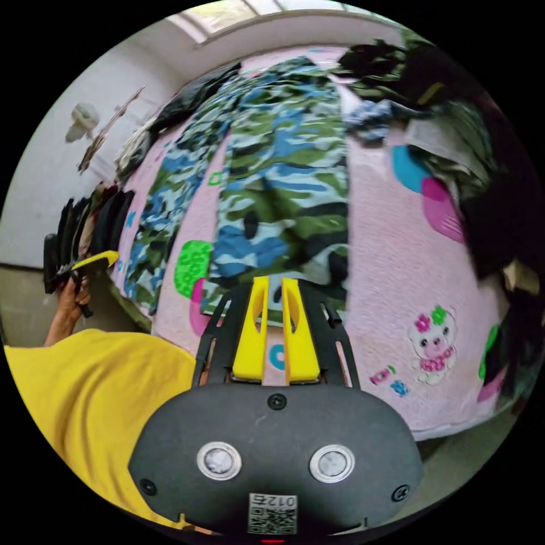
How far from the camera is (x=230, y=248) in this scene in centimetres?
28.1

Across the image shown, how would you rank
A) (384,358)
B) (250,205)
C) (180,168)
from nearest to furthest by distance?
(384,358) → (250,205) → (180,168)

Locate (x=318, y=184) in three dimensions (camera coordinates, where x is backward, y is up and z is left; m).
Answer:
(-0.251, 0.167, -0.079)

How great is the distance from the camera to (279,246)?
25.8 centimetres

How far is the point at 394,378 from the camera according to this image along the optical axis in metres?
0.184

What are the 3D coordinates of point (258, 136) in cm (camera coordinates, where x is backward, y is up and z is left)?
(-30.4, 35.1, 3.9)

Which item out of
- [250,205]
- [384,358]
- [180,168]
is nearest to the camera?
[384,358]

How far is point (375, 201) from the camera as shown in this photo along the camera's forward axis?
223 millimetres

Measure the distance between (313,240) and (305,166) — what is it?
156 millimetres

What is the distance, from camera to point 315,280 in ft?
0.797

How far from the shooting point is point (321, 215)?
0.804 feet

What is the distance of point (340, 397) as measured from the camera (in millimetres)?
43

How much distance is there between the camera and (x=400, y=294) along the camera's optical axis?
0.201 meters

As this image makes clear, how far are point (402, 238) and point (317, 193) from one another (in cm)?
16.4

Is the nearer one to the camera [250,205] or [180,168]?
[250,205]

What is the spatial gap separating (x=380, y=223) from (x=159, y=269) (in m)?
0.485

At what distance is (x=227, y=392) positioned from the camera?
0.146ft

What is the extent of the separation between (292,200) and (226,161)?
216 millimetres

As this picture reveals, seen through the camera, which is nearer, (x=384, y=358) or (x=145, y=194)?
(x=384, y=358)

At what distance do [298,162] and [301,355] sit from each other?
327 mm

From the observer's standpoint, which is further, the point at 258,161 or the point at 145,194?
the point at 145,194

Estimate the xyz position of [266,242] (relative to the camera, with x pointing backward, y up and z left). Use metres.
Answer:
(-0.265, 0.059, 0.013)

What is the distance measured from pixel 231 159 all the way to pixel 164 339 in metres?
0.473
